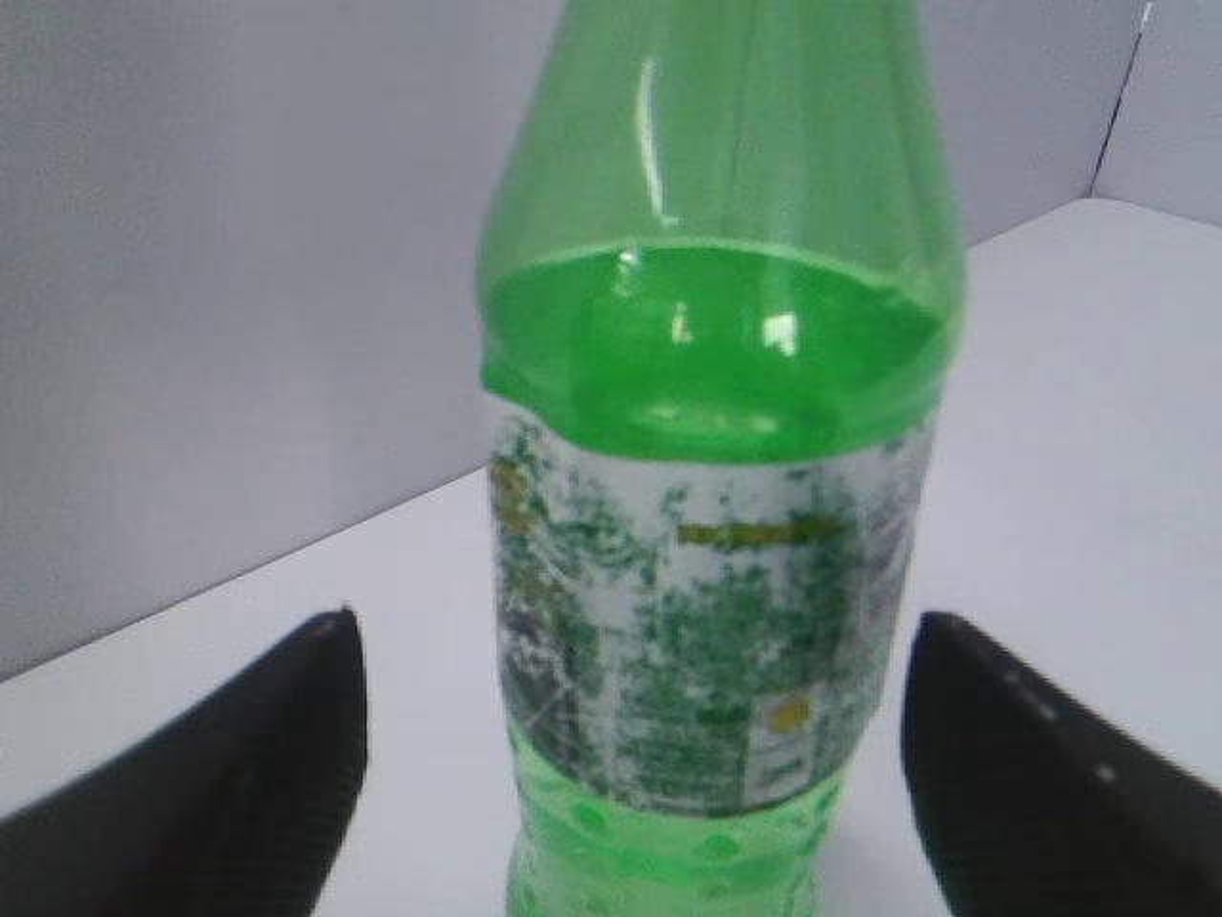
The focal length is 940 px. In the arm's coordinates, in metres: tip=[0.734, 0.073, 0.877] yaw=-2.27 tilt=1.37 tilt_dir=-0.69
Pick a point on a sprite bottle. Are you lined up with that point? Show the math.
Sprite bottle: at (711, 480)
Spot straight below the gripper: (628, 674)
Gap right in the picture ~ 0.011 m
Gap up in the picture ~ 0.000 m
Picture right, in the arm's axes = (cos(yaw), sin(yaw)) = (cos(-2.27), sin(-2.27)) = (-0.644, -0.765)
Picture up, in the arm's axes = (-sin(yaw), cos(yaw)) = (0.765, -0.644)
Move = gap right * picture right + gap up * picture up = 0.011 * (-0.644, -0.765) + 0.000 * (0.765, -0.644) = (-0.007, -0.008) m
New position = tip + move = (0.734, 0.073) + (-0.007, -0.008) = (0.727, 0.065) m
Distance to move = sqrt((-0.007)**2 + (-0.008)**2) = 0.011 m
Lined up (within 0.02 m)? 0.011 < 0.02, so yes
